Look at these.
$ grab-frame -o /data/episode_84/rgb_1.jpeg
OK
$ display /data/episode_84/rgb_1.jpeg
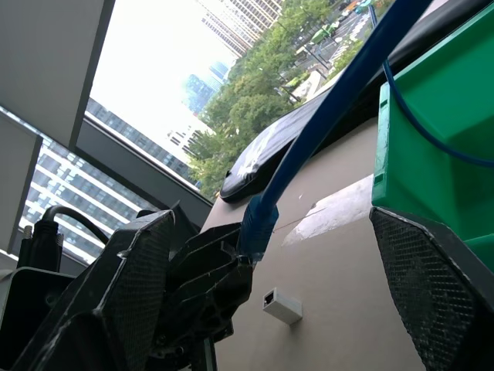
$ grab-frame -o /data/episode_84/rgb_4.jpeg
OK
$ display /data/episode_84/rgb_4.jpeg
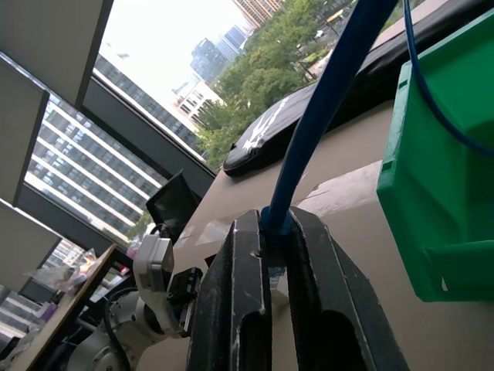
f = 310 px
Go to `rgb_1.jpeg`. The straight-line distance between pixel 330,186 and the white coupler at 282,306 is 18.3cm.
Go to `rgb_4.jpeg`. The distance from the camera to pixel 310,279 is 6.6cm.
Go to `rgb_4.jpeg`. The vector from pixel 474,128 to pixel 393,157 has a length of 14.4cm.
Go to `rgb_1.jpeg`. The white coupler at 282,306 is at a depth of 30.7cm.
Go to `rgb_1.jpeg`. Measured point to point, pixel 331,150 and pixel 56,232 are 40.9cm apart.
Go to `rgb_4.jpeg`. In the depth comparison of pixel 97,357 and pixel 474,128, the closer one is pixel 474,128.
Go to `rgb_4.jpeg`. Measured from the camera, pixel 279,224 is 8.5cm away.
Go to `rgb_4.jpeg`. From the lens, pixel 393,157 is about 17.3cm away.
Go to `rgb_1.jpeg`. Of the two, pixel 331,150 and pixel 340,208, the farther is pixel 331,150.
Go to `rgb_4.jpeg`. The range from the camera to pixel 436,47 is 24.2cm.
